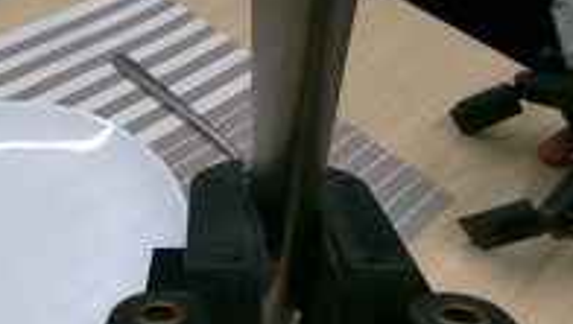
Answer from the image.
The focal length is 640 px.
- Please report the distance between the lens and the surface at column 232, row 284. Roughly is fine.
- 8 cm
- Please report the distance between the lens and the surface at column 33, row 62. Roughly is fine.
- 42 cm
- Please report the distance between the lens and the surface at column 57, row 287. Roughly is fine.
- 30 cm
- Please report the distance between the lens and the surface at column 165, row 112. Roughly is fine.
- 41 cm
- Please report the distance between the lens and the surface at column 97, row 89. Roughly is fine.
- 41 cm
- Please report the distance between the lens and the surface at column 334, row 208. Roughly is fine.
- 9 cm
